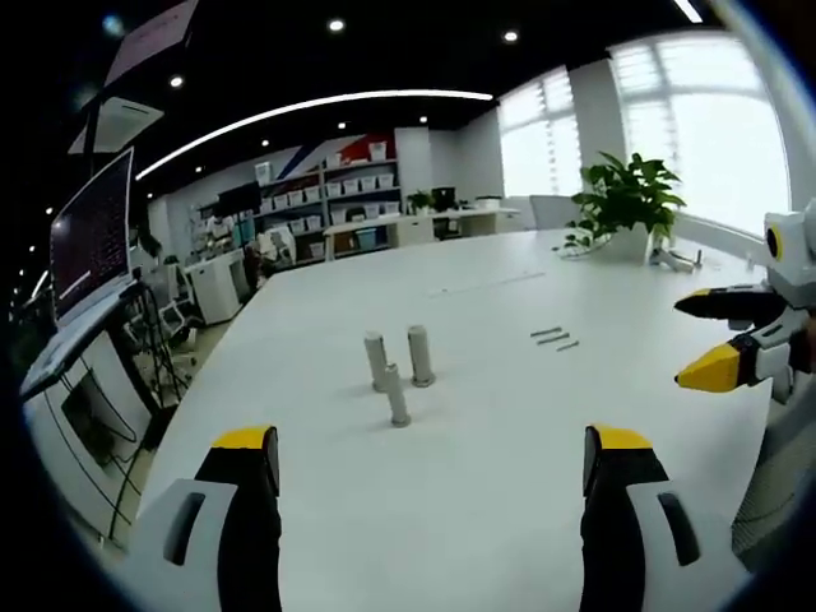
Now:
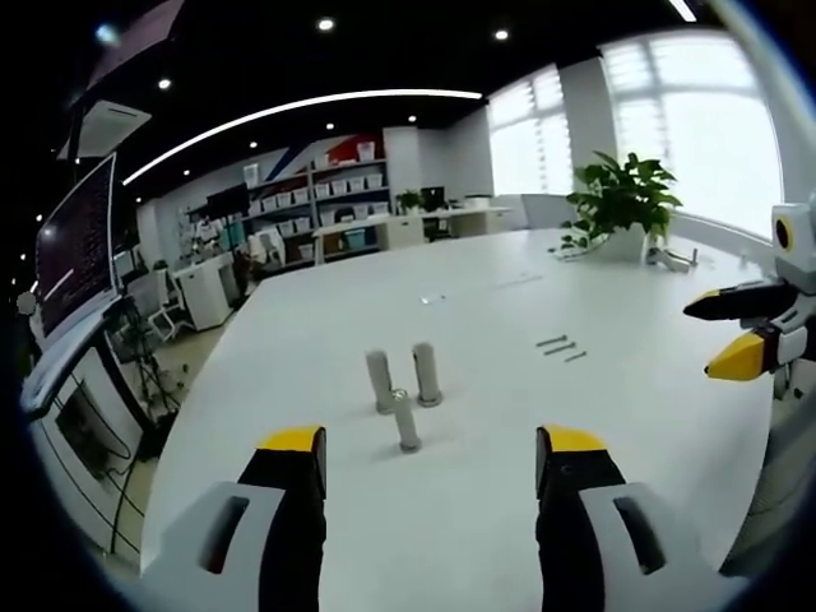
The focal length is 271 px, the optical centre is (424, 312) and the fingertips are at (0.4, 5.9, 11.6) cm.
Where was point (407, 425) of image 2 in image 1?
[398, 402]
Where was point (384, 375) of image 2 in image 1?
[381, 357]
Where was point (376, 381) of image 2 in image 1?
[374, 364]
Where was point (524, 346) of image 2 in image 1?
[520, 336]
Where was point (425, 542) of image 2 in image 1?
[407, 509]
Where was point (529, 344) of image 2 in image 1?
[524, 335]
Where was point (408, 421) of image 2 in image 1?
[399, 395]
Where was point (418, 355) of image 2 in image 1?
[412, 336]
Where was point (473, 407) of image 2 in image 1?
[465, 389]
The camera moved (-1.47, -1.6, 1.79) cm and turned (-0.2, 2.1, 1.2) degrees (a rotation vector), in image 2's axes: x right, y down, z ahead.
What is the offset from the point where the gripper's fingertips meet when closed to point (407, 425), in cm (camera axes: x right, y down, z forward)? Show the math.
In image 1: (398, 402)
Lens distortion: too large to triangulate
Depth ≈ 20.4 cm
Right of the camera ≈ -1.4 cm
Down from the camera ≈ 9.0 cm
Offset = (right, down, depth) - fingertips = (-1.4, 9.0, 20.4) - (0.4, 5.9, 11.6) = (-1.8, 3.1, 8.8) cm
Between the fingers? no
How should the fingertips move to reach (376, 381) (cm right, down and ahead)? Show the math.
In image 1: (374, 364)
Lens distortion: too large to triangulate
Depth ≈ 24.7 cm
Right of the camera ≈ -4.5 cm
Down from the camera ≈ 6.5 cm
Offset = (right, down, depth) - fingertips = (-4.5, 6.5, 24.7) - (0.4, 5.9, 11.6) = (-4.9, 0.6, 13.1) cm
Between the fingers? no
